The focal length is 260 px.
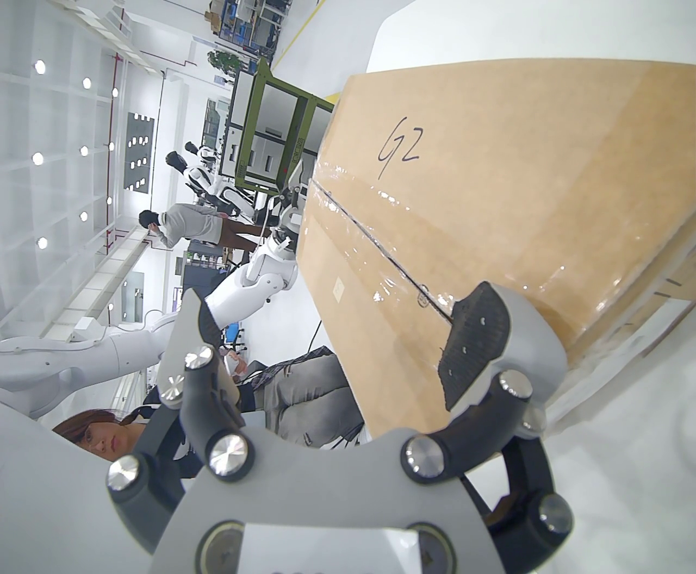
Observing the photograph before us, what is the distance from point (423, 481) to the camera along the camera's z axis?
0.052 meters

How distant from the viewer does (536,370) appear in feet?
0.228

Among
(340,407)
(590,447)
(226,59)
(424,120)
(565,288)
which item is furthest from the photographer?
(226,59)

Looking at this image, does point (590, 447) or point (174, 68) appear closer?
point (590, 447)

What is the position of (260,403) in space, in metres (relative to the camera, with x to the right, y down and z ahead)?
(-0.307, 0.484, 1.021)

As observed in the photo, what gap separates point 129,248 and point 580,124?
271.39 inches

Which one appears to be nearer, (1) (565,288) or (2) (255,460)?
(2) (255,460)

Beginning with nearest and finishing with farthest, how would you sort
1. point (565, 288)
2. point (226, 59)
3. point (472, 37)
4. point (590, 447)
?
1. point (565, 288)
2. point (590, 447)
3. point (472, 37)
4. point (226, 59)

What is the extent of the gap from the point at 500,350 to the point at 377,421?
0.132 metres

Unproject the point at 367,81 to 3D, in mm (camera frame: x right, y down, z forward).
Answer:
(28, -186, 232)

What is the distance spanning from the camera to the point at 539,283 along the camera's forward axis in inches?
3.62

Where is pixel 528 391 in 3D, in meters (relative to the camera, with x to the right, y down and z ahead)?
(0.050, 0.029, 0.065)

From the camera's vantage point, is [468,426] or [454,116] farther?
[454,116]

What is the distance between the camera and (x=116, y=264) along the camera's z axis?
5.164 meters

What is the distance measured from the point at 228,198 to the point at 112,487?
12.630ft

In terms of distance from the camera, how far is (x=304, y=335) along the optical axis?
7.489ft

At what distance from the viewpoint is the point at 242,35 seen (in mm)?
4455

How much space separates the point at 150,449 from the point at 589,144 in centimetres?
16.9

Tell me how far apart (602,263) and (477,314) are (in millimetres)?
43

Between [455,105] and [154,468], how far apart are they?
19.9cm

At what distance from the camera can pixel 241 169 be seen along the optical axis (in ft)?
5.584

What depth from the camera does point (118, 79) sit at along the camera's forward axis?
15.900 ft

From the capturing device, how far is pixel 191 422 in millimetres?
66
